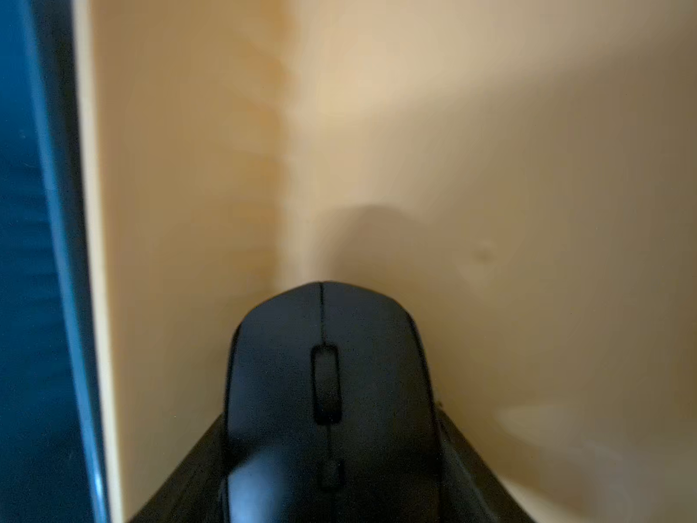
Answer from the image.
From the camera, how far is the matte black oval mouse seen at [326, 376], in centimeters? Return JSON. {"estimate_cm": 7.5}
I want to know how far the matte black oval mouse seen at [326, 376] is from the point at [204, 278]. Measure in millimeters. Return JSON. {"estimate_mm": 48}
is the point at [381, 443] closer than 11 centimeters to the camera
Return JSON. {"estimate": true}
